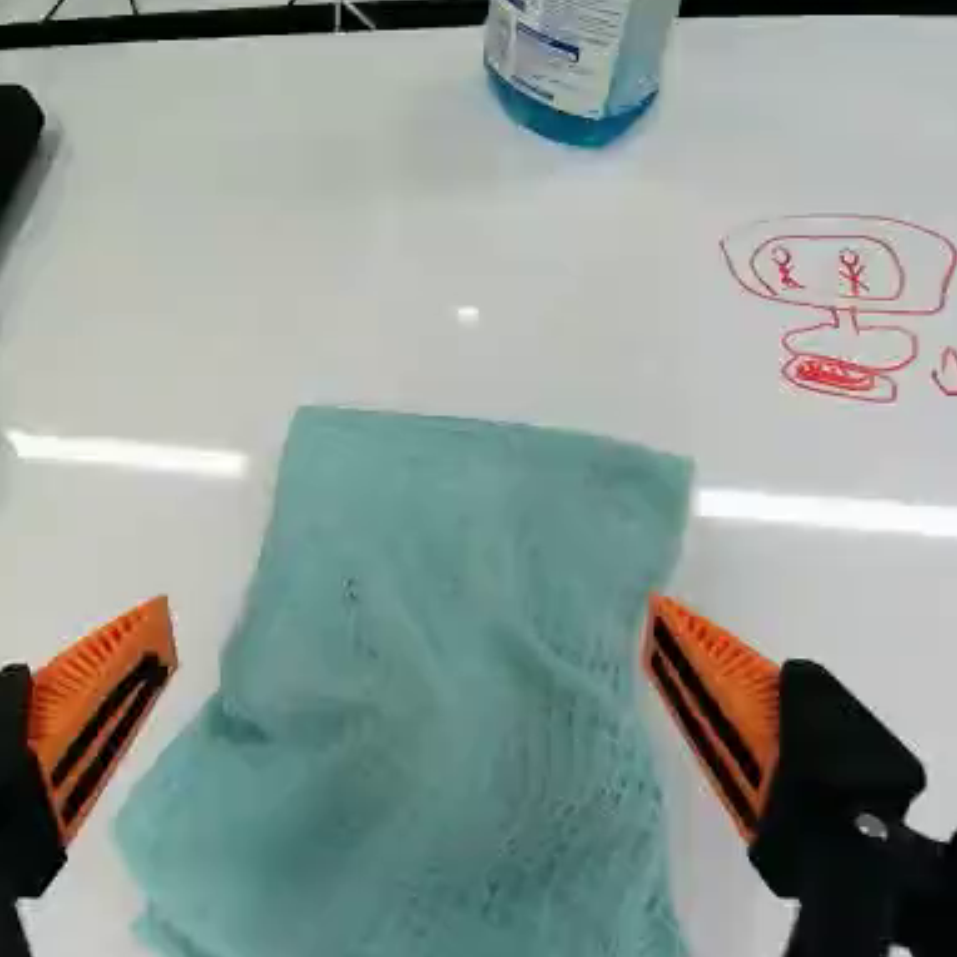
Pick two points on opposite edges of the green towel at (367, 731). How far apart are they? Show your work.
Physical span ≈ 16.9 cm
Endpoints: (188, 728), (644, 738)
Span in the image = √((644 − 188)² + (738 − 728)²) = 456 px
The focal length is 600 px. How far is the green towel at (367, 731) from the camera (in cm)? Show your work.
Depth = focal length × physical span ÷ span in the image = 600 × 16.9 ÷ 456 = 22.2 cm
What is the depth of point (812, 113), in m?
0.359
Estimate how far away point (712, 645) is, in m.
0.147
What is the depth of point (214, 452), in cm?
30.2
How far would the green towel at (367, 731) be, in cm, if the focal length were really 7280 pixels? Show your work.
Depth = focal length × physical span ÷ span in the image = 7280 × 16.9 ÷ 456 = 269.8 cm
